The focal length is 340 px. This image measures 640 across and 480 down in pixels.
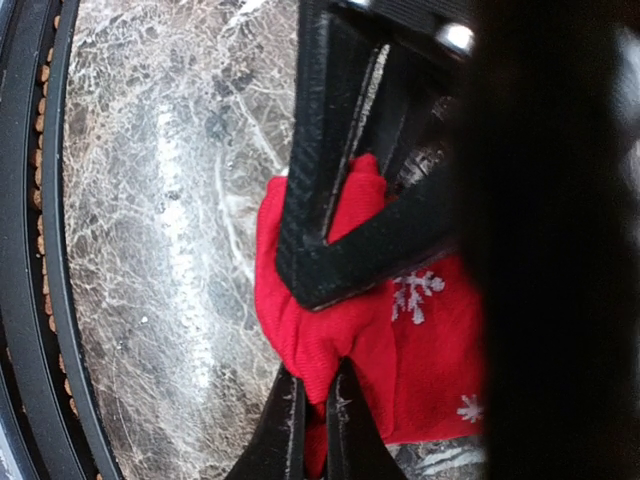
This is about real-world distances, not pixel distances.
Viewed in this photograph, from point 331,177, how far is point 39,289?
0.114m

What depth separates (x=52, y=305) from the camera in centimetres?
9.7

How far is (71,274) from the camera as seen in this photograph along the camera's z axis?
0.099 metres

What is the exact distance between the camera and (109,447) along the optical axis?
94 mm

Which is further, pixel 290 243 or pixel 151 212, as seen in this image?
pixel 151 212

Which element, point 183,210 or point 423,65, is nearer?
point 423,65

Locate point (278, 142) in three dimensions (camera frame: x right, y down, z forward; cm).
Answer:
(-1.0, -3.1, 10.6)

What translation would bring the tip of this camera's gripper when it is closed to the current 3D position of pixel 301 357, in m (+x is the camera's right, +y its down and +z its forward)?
(-0.003, -0.005, -0.009)

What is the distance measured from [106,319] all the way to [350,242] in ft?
0.287

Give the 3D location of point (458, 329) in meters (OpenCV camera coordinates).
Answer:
(0.047, 0.028, 0.099)

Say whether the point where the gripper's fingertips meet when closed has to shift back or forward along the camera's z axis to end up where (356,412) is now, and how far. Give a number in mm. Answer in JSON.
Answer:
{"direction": "back", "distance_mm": 27}

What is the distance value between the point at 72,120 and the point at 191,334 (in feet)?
0.299

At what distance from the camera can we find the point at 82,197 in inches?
3.96

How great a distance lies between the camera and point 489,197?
0.038 m

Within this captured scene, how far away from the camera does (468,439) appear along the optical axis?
0.102 m

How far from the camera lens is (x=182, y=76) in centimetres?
10.6

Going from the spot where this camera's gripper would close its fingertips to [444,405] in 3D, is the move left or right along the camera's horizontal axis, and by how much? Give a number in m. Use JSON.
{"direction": "right", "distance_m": 0.042}

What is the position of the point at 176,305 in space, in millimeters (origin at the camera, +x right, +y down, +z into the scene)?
(-42, 20, 100)

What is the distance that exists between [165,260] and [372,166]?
0.224 ft

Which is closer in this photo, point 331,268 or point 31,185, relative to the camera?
point 331,268

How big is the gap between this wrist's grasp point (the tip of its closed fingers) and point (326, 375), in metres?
0.012

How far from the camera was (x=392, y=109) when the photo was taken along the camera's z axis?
0.085 m

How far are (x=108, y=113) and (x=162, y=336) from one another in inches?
3.17

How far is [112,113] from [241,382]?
0.337ft

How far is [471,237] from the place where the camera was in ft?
0.141

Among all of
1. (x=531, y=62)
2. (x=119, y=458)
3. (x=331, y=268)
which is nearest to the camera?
(x=531, y=62)

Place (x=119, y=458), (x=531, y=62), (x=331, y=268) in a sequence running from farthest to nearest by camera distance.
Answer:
1. (x=119, y=458)
2. (x=331, y=268)
3. (x=531, y=62)
